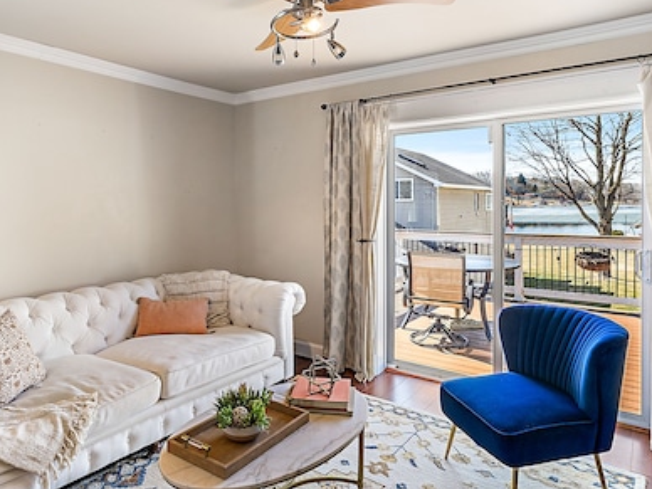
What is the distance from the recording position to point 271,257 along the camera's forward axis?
15.4 ft

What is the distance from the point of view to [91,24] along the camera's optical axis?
2791mm

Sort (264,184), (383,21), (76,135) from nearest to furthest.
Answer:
(383,21), (76,135), (264,184)

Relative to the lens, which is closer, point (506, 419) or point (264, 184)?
point (506, 419)

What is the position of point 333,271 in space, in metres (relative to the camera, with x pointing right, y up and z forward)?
(0.05, -0.21, 4.13)

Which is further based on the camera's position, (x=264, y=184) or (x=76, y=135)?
(x=264, y=184)

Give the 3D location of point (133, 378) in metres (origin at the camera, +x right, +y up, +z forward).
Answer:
(-1.07, -0.73, 2.69)

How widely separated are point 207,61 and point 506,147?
7.69 feet

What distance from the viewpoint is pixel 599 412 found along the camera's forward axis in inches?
92.2

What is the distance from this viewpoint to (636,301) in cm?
330

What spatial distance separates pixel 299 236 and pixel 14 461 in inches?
111

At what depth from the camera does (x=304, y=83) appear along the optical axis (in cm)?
425

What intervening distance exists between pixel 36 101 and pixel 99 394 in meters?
2.08

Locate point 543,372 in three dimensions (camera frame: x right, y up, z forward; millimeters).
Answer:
(1157, -669, 2753)

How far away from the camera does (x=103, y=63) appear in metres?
3.55

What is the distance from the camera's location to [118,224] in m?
3.82

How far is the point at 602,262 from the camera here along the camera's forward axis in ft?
11.0

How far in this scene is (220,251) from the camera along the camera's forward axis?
4.75 meters

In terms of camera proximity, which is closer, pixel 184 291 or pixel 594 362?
pixel 594 362

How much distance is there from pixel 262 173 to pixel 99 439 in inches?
110

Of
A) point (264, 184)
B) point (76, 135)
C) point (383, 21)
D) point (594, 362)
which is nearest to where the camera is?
point (594, 362)

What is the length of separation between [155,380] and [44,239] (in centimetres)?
144

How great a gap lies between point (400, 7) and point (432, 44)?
2.47 ft
